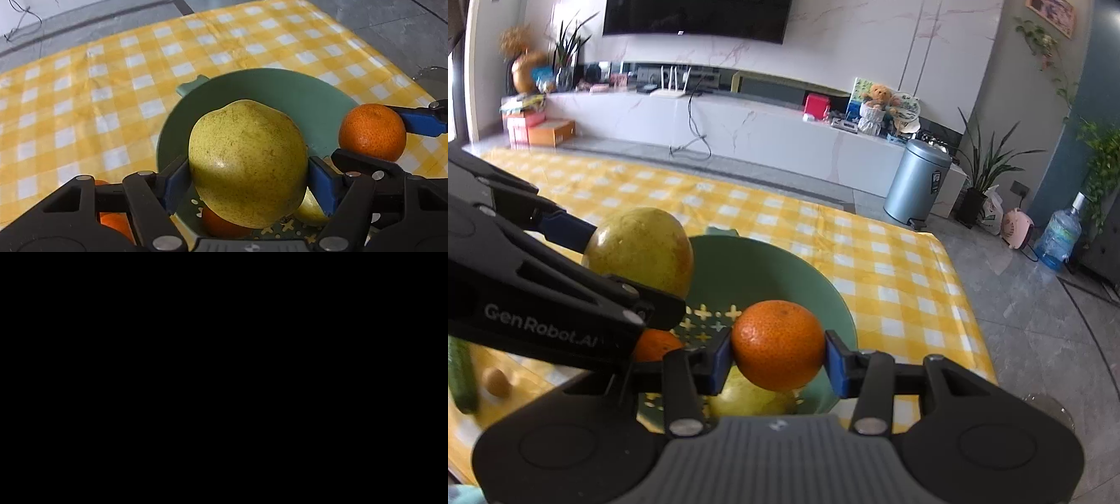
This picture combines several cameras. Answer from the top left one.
the yellow-green pear @ (x=248, y=161) breadth ... 5.7cm.
nearer to lens (the yellow-green pear @ (x=248, y=161) / the yellow checked cloth @ (x=98, y=87)) ... The yellow-green pear.
measured depth of the green bowl @ (x=273, y=87) ... 30.5cm.
straight-line distance the yellow-green pear @ (x=248, y=161) to the yellow checked cloth @ (x=98, y=87) ... 33.8cm.
